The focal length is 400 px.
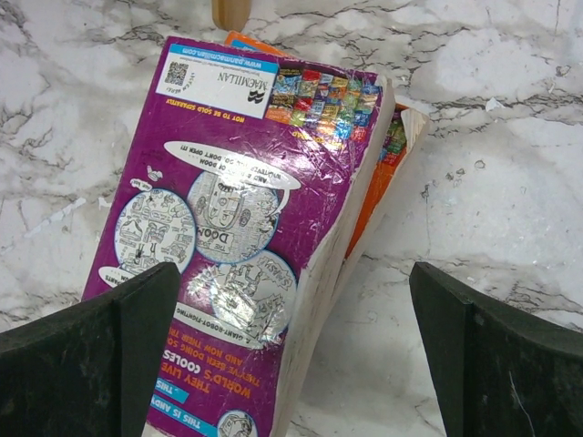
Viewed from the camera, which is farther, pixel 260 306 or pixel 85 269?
pixel 85 269

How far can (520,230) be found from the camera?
0.736 ft

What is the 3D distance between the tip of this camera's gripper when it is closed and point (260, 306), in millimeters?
46

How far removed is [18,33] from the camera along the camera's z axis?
13.16 inches

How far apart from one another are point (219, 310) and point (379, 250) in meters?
0.107

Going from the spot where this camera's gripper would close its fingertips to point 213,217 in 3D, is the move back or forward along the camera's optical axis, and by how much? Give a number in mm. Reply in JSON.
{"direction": "forward", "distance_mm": 49}

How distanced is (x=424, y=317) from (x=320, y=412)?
0.151 m

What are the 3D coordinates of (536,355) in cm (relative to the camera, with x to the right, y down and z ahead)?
(4.3, 2.4, 6.6)

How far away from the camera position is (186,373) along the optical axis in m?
0.196

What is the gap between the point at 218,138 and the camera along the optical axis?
20.1 centimetres

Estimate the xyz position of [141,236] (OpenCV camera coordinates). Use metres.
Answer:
(-0.079, 0.009, 0.211)

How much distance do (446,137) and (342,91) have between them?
0.093m

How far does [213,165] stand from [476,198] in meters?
0.154

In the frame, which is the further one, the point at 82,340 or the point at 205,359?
the point at 205,359

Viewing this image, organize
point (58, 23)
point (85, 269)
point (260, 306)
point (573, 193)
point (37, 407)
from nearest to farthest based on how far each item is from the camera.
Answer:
point (37, 407), point (260, 306), point (573, 193), point (85, 269), point (58, 23)

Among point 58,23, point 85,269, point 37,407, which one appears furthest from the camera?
point 58,23

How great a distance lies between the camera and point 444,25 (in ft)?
0.800

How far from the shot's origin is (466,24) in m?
0.240

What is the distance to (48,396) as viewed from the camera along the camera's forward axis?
0.076 metres

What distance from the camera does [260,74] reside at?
0.196 metres

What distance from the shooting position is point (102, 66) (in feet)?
1.016

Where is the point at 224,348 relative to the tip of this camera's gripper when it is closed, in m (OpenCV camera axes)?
(-0.032, 0.043, 0.042)

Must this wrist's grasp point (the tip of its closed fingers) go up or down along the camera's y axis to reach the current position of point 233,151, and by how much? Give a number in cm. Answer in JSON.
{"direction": "up", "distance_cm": 5.3}

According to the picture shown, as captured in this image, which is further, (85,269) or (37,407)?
(85,269)

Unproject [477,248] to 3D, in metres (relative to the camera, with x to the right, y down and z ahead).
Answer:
(0.111, 0.018, 0.230)

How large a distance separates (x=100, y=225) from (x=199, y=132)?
14.3 cm

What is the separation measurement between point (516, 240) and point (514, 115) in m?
0.075
